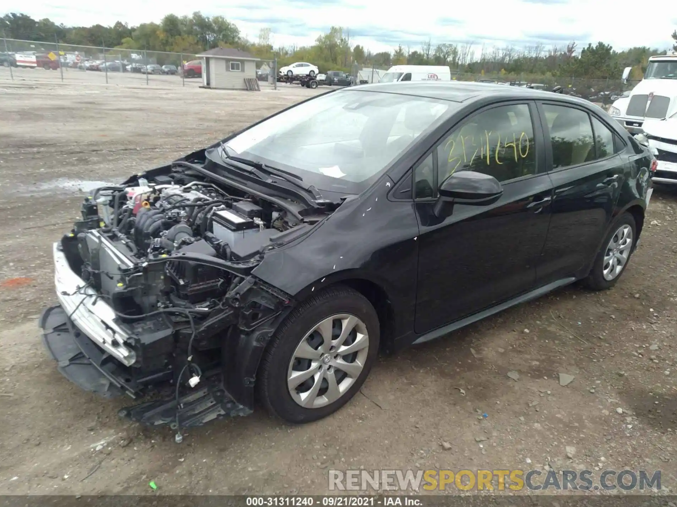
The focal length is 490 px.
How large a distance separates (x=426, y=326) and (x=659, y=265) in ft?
12.7

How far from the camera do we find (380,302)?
295 centimetres

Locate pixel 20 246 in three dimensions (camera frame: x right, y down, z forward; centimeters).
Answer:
(-320, -7, 497)

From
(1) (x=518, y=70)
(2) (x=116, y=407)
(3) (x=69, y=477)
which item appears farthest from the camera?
(1) (x=518, y=70)

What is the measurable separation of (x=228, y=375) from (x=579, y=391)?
7.75 feet

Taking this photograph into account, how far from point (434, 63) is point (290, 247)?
68528 mm

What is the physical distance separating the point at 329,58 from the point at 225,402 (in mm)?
73511

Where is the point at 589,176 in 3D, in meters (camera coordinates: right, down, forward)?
(2.00, -0.62, 3.95)

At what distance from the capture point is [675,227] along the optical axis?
7064 millimetres

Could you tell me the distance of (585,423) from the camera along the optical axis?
305 centimetres

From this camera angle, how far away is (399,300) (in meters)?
2.95

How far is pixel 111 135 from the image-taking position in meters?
11.6

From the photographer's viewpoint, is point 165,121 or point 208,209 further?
point 165,121

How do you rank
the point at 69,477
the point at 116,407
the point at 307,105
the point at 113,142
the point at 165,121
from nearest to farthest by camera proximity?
1. the point at 69,477
2. the point at 116,407
3. the point at 307,105
4. the point at 113,142
5. the point at 165,121

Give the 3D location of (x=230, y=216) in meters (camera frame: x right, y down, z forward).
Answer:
(-0.62, -0.22, 2.87)

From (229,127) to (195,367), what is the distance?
1276 cm

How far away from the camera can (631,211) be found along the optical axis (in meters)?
4.62

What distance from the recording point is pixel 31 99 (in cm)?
1802

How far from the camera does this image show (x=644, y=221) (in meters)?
7.08

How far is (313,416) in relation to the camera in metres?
2.83

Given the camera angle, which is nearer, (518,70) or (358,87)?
(358,87)

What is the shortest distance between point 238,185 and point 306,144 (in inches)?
24.2

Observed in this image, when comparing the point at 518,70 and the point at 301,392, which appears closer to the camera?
the point at 301,392
